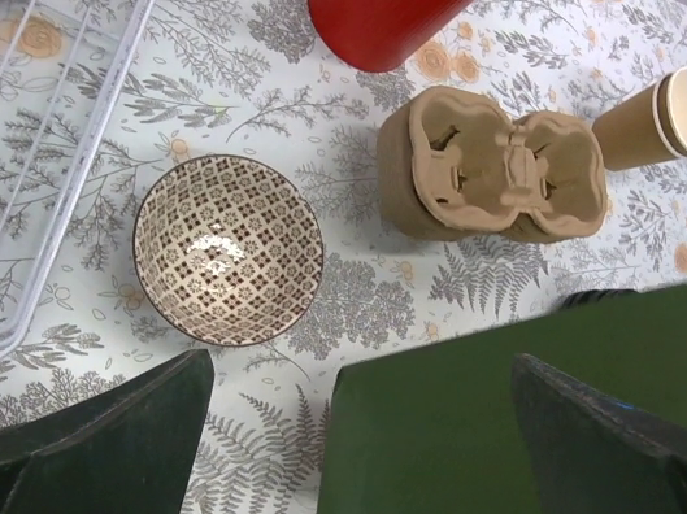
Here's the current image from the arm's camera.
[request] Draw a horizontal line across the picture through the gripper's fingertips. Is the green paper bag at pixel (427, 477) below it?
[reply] Yes.
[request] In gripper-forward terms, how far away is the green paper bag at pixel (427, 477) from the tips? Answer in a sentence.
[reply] To be level with the green paper bag at pixel (427, 477), the gripper must still advance 1.0 centimetres.
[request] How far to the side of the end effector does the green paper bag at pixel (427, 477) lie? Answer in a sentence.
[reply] Relative to the jaws, the side-to-side position of the green paper bag at pixel (427, 477) is 3.2 centimetres to the right.
